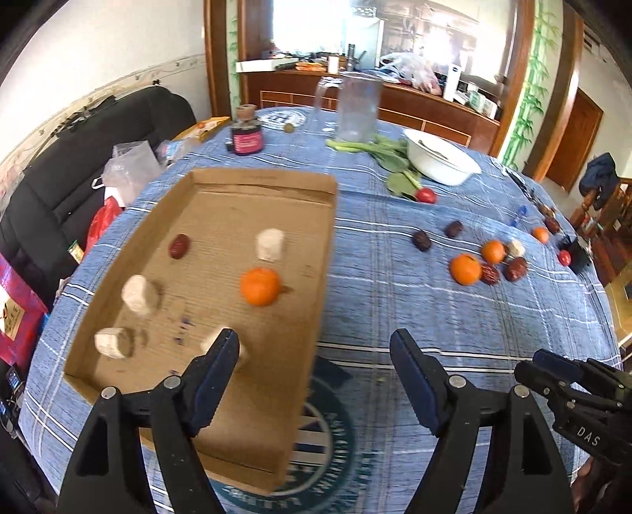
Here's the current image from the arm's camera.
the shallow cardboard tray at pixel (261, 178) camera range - 29 centimeters
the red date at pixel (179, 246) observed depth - 22 centimeters
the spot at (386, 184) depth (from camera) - 34 centimeters
